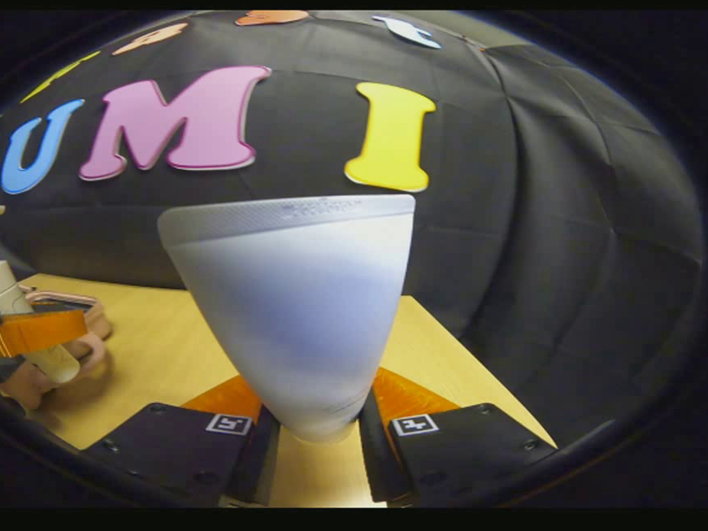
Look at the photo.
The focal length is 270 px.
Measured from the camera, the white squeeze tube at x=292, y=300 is 2.0 inches away.
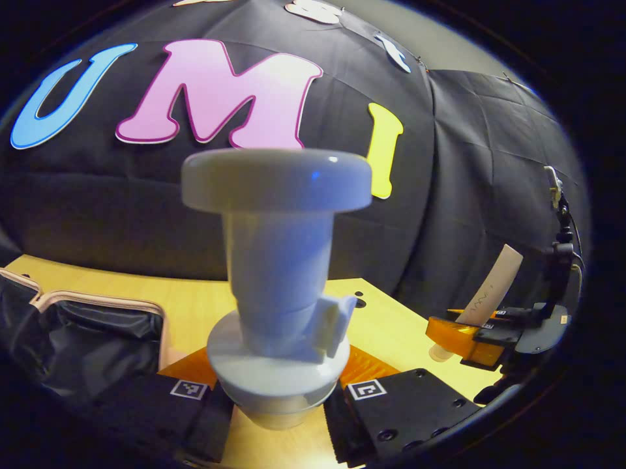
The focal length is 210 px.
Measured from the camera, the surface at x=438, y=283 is 25.4 inches away.
